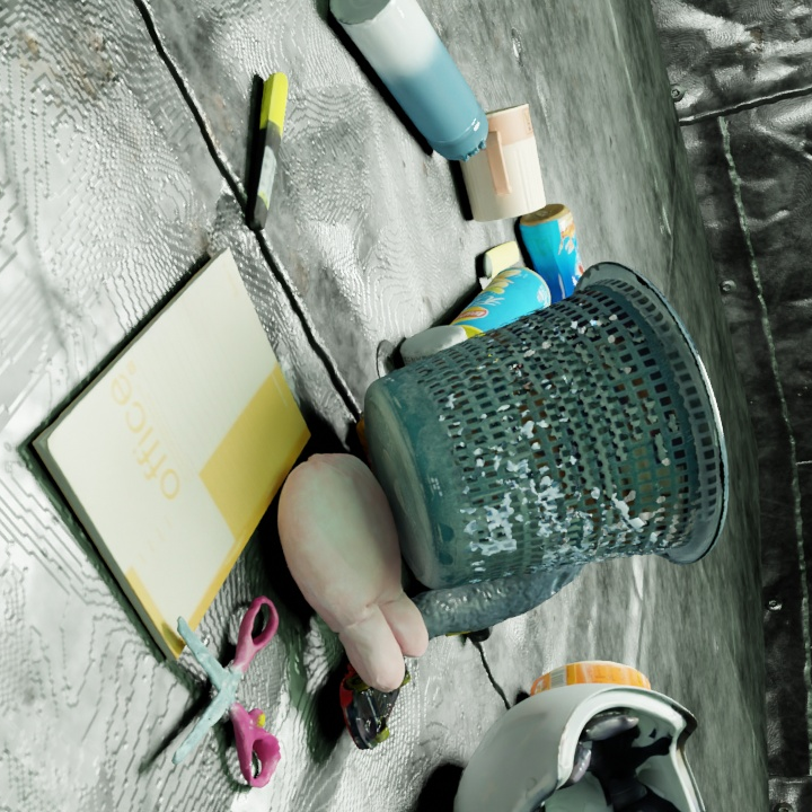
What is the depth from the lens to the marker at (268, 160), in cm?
70.4
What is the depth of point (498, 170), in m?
1.02
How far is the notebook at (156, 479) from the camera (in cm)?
58.9
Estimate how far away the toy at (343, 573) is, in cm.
68.5
